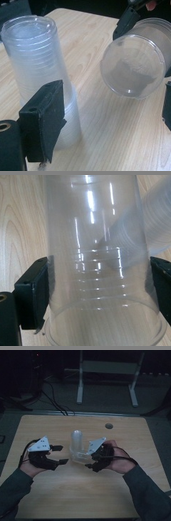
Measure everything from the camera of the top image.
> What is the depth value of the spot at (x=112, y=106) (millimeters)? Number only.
321
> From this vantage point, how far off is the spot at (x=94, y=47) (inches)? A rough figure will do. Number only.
18
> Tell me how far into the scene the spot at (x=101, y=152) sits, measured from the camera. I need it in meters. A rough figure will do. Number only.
0.26
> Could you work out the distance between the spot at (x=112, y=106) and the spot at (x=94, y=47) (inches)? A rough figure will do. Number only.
8
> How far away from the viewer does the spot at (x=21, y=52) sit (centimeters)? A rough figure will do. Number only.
15
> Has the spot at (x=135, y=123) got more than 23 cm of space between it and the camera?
Yes.
